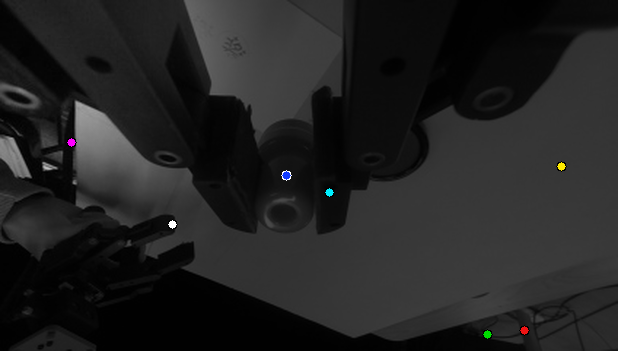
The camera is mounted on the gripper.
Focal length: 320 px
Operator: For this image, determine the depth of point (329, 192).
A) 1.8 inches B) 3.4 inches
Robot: B
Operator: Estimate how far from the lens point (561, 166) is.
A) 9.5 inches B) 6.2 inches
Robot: A
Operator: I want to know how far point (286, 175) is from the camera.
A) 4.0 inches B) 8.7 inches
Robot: A
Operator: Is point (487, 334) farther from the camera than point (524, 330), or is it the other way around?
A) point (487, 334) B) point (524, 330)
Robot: A
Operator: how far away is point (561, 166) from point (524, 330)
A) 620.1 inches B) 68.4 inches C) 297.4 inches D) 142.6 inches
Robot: B
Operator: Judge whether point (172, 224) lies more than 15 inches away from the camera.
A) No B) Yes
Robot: A
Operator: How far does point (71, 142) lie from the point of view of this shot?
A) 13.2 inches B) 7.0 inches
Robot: A
